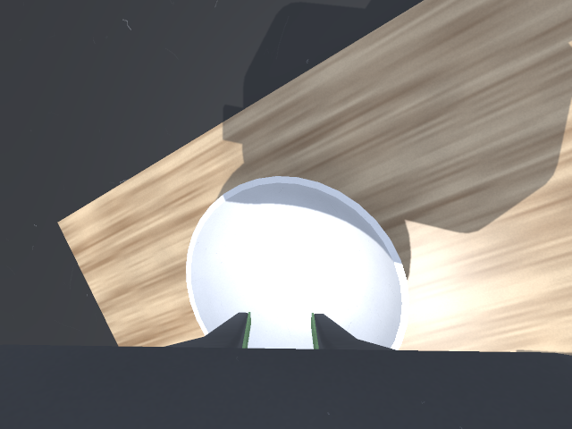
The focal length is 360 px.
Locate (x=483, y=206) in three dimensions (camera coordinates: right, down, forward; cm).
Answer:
(8.9, -0.4, 16.1)

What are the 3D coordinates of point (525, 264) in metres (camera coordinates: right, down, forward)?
(0.106, 0.022, 0.160)

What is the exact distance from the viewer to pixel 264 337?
201 mm

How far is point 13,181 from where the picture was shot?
264mm

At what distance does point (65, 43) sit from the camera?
0.223 meters

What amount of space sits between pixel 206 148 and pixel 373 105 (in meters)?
0.094

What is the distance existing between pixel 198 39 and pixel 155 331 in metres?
0.185

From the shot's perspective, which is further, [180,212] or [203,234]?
[180,212]

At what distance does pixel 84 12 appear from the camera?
21.3 cm

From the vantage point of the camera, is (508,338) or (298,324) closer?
(508,338)

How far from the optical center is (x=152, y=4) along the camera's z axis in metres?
0.197

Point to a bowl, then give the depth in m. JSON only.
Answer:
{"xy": [296, 265], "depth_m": 0.194}

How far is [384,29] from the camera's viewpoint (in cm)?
16.0

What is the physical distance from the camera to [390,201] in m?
0.175

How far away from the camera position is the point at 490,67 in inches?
5.90

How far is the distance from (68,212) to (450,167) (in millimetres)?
243

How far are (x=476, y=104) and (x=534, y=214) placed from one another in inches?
2.11

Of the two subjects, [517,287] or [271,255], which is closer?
[517,287]
